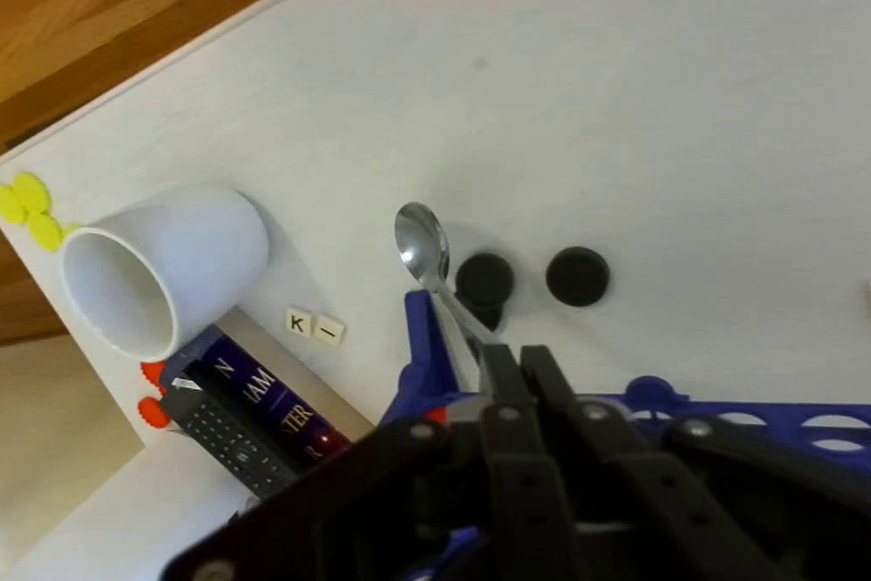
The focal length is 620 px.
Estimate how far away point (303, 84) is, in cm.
33.8
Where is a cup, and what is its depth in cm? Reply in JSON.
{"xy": [164, 264], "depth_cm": 31.1}
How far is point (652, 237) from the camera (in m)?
0.298
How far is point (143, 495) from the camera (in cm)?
48.4
